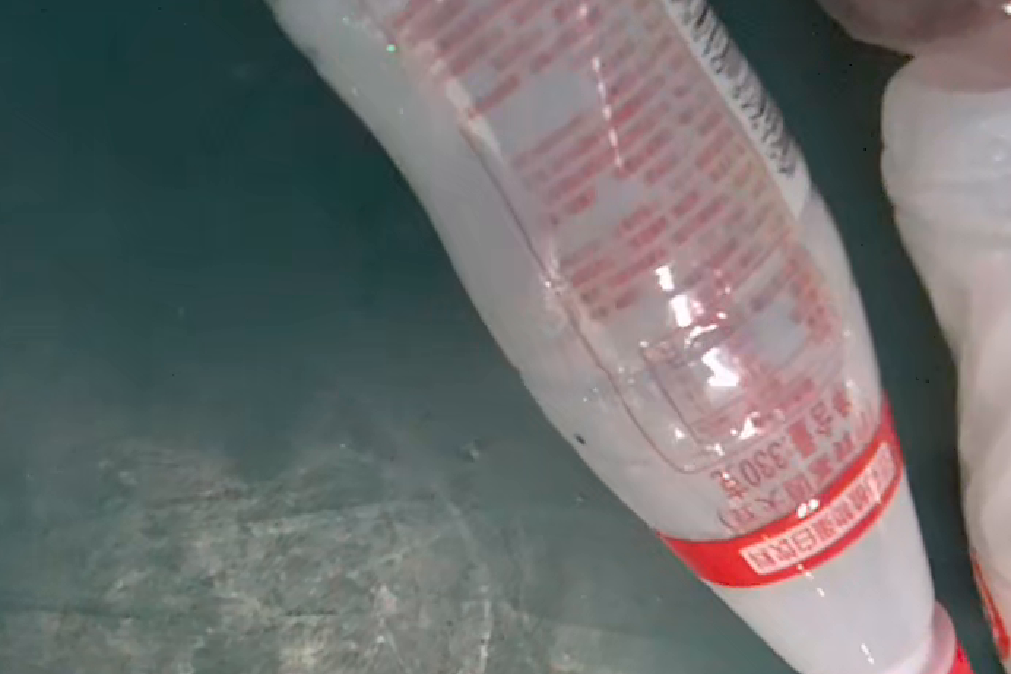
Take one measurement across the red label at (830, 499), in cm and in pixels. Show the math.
True span ≈ 3.7 cm
Opposite edges: (700, 577), (901, 457)
Apparent span = sqrt((901 - 700)^2 + (577 - 457)^2) = 234 px
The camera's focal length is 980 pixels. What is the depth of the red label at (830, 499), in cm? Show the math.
Depth = focal length * true span / apparent span = 980 * 3.7 / 234 = 15.5 cm
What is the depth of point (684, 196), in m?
0.130
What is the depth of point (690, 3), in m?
0.125
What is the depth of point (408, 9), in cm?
11.8
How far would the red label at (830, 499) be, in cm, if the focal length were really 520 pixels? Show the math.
Depth = focal length * true span / apparent span = 520 * 3.7 / 234 = 8.2 cm
